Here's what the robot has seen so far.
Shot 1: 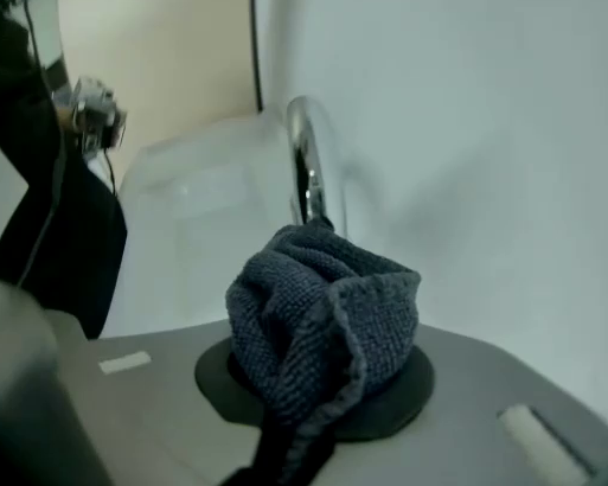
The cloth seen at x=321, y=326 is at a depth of 5.8 cm.
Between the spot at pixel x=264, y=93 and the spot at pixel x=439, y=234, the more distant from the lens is the spot at pixel x=264, y=93.
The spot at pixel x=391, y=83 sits 10.8 cm from the camera.
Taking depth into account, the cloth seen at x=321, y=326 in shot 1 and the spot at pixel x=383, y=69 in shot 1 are 20.2 cm apart.
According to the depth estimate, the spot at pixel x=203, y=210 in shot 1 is 49.8 cm from the camera.
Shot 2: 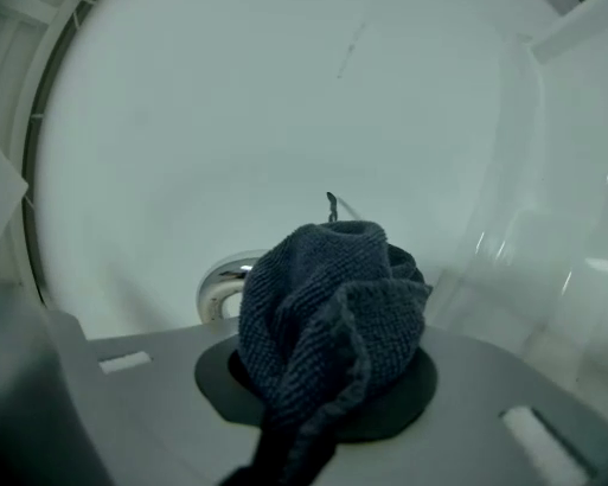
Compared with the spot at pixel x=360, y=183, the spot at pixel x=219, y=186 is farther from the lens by 2.9 cm.
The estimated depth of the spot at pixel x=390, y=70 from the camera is 12.4 cm.
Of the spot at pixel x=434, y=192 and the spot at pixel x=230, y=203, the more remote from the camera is the spot at pixel x=230, y=203.
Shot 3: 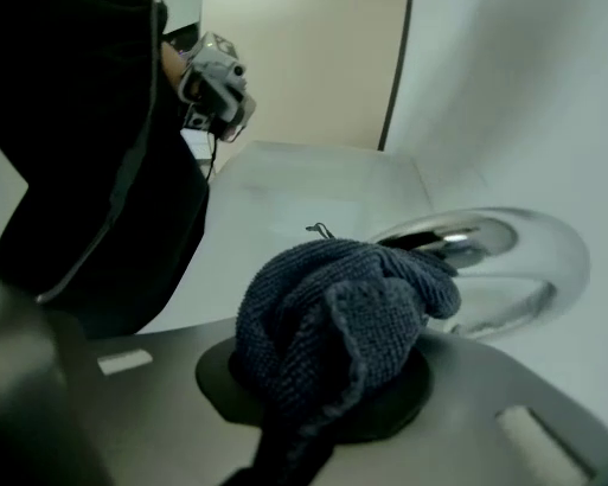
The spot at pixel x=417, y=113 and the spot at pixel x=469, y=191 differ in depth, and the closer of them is the spot at pixel x=469, y=191.
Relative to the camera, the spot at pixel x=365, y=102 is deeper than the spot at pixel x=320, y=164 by 10.7 cm.
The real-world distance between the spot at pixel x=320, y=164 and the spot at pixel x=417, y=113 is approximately 32.0 cm.
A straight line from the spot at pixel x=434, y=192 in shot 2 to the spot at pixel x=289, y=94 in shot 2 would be 18.8 cm long.
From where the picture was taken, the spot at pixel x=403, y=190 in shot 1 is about 14.6 cm away.
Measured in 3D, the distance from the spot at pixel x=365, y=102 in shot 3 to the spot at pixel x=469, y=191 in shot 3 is 63.1 cm.
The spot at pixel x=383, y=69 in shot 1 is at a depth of 10.7 cm.
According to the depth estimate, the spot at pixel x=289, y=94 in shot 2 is 15.3 cm from the camera.
